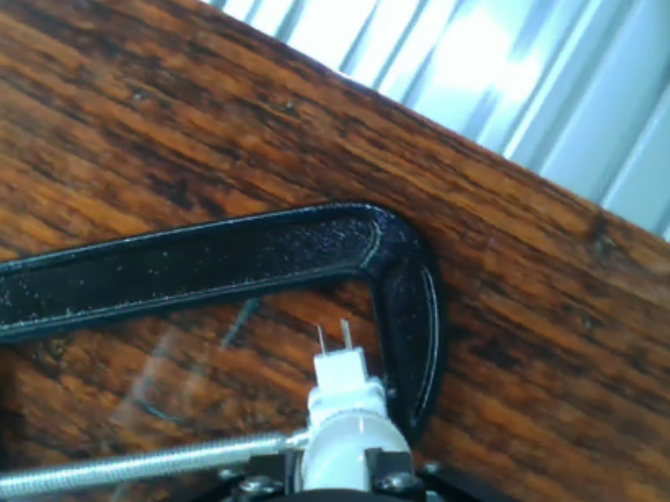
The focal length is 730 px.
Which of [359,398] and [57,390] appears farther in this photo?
[57,390]

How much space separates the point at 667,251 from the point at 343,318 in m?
0.188

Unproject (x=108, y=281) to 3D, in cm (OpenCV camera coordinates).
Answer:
(-12.5, 1.7, 40.7)

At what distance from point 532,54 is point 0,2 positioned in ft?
0.978

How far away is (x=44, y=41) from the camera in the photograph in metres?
0.415

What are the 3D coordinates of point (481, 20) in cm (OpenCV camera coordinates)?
(8.3, -13.0, 41.7)

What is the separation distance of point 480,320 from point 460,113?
118 mm

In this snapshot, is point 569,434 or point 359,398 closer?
point 359,398

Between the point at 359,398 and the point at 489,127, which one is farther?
the point at 489,127

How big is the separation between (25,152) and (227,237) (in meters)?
0.124

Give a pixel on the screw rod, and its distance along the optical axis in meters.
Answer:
(62, 475), 0.400 meters

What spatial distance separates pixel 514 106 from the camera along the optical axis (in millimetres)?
418

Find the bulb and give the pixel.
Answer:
(343,418)

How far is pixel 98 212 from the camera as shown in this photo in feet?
1.369

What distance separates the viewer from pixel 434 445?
41.9cm

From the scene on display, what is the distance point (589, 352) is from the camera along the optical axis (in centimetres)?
41.8

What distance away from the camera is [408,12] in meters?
0.417

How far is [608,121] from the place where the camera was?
1.371 ft

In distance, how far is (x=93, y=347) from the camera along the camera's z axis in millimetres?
419
